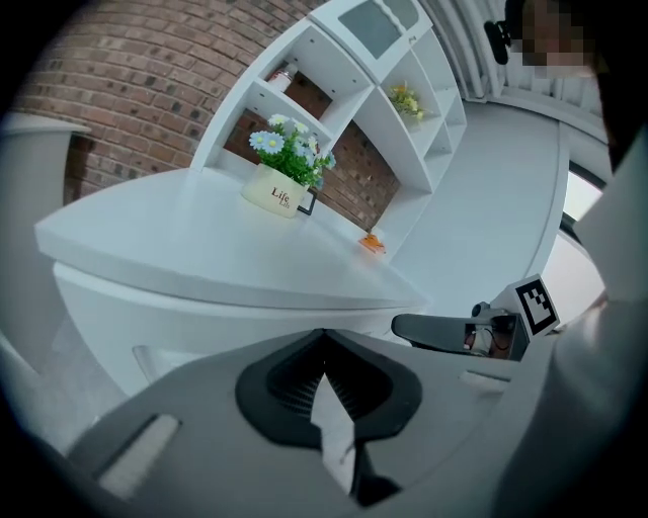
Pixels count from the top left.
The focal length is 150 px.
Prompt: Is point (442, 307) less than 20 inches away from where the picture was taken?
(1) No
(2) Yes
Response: 1

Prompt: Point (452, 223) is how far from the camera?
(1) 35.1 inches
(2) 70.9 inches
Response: 1

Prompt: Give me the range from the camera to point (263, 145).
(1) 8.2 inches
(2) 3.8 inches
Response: 1

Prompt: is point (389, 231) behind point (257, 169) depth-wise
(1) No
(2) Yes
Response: 2

